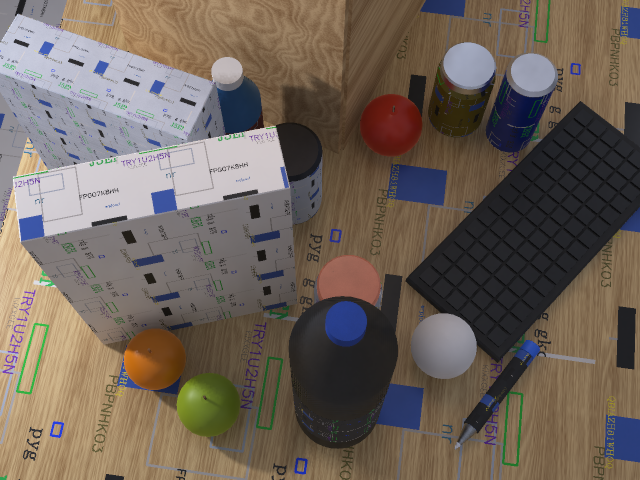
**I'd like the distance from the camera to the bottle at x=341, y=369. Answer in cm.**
Looks like 71.5 cm.

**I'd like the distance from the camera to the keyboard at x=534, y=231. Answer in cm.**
Looks like 102.8 cm.

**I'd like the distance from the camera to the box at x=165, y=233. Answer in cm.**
Looks like 75.9 cm.

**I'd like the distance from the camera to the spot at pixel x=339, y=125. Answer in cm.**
Looks like 101.3 cm.

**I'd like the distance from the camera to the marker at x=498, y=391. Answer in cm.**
Looks like 96.1 cm.

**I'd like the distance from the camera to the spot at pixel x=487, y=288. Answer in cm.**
Looks like 100.2 cm.

